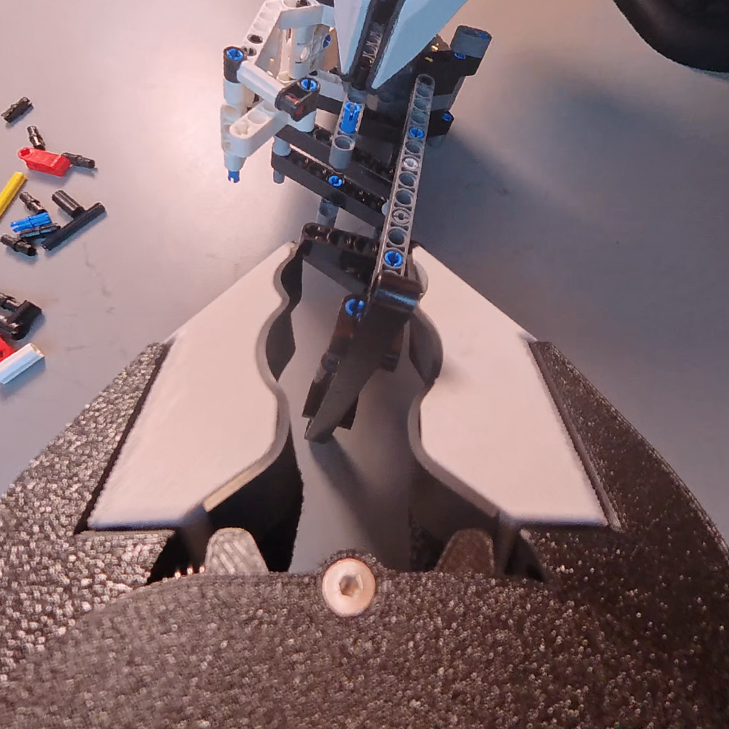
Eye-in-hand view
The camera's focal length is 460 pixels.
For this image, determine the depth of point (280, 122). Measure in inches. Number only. 5.7
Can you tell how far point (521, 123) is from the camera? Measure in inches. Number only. 8.8
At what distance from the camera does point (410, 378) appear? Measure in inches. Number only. 7.2
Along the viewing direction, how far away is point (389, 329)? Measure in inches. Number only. 4.2
